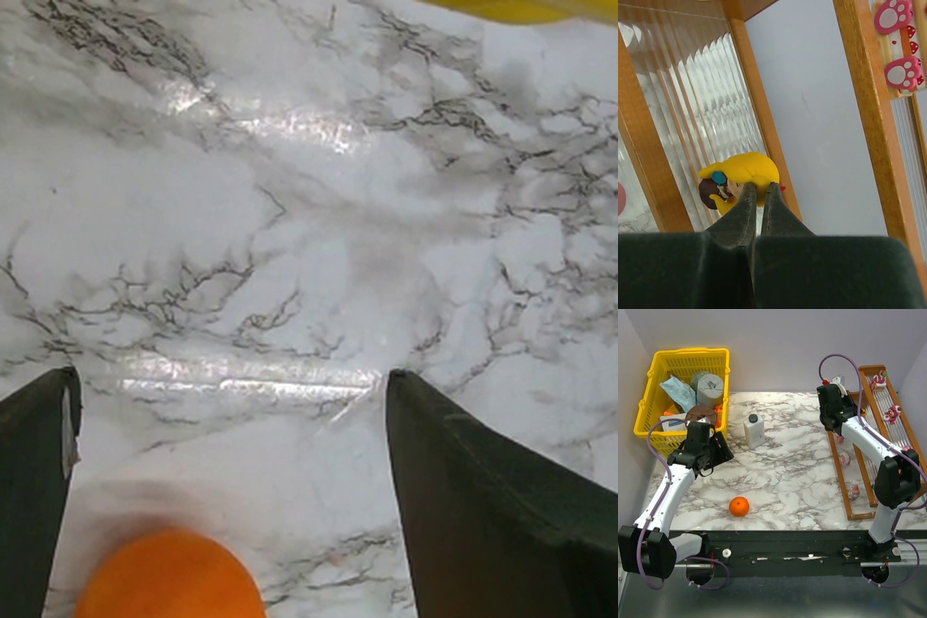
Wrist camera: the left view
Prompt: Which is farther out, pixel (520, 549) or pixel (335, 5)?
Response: Pixel (335, 5).

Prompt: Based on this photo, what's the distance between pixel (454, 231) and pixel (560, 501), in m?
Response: About 0.271 m.

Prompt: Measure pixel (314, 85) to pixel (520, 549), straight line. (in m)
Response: About 0.252 m.

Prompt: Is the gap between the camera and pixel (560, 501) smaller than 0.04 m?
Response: No.

